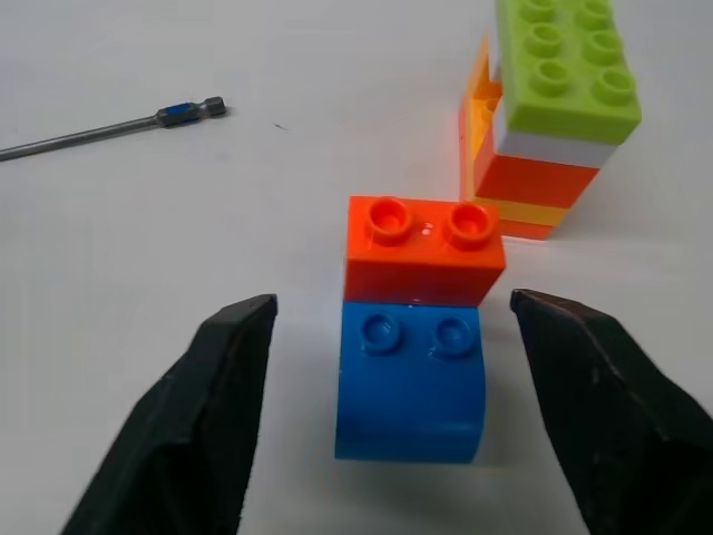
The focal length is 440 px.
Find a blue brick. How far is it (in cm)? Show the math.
Pixel: (412, 372)
Edges: (338, 379), (483, 386)
Size in pixels = √((483 - 338)² + (386 - 379)²) = 145 px
Real size ≈ 3.4 cm
Distance from the camera = focal length · real size / size in pixels = 440 · 3.4 / 145 = 10.3 cm
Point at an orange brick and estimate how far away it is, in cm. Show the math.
Pixel: (414, 251)
Edges: (348, 247), (503, 256)
Size in pixels = √((503 - 348)² + (256 - 247)²) = 155 px
Real size ≈ 3.5 cm
Distance from the camera = focal length · real size / size in pixels = 440 · 3.5 / 155 = 9.9 cm
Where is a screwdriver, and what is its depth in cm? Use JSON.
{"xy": [189, 112], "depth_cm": 17.1}
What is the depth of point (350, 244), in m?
0.101
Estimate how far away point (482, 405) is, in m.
0.101
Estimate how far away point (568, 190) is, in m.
0.135
